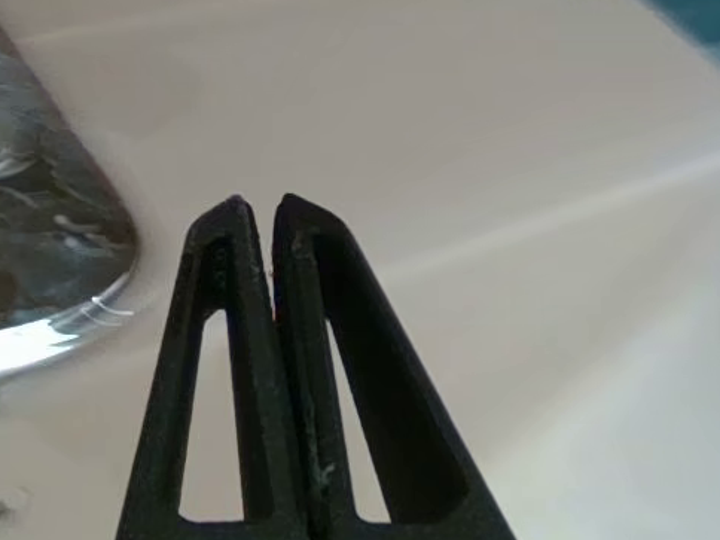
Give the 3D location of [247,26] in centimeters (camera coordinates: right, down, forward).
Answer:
(-4.0, -8.3, 32.6)

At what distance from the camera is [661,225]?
32.9 centimetres

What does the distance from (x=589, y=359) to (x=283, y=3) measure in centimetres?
16.0

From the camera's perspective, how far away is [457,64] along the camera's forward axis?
33.3 cm

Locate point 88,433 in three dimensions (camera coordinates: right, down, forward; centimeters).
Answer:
(-7.4, 4.4, 25.0)

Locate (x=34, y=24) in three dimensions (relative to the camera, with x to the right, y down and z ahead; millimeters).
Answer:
(-103, -77, 289)

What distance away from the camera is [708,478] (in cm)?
33.3

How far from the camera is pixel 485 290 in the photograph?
30.6 cm

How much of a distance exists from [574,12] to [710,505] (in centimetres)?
17.4

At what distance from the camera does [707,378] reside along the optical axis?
336mm

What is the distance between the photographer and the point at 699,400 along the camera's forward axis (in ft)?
1.105

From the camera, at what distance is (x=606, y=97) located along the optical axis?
33.8 centimetres

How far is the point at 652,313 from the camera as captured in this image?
342 mm

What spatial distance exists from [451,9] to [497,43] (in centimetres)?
2.2

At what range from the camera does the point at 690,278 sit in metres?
0.337
